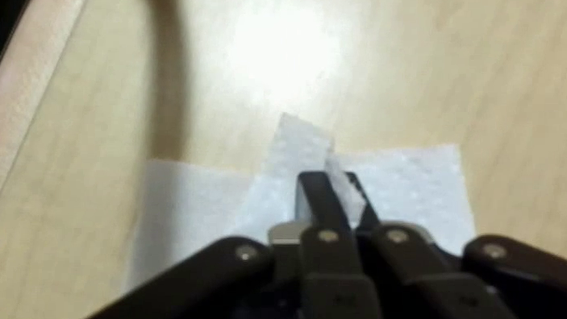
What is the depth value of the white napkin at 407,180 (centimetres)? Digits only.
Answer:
17.9
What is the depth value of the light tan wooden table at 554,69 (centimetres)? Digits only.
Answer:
18.8
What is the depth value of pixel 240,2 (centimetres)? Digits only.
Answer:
19.3
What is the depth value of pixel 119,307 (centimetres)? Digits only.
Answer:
10.2
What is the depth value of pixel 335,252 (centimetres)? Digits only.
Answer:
12.4
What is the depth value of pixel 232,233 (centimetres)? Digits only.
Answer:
17.8
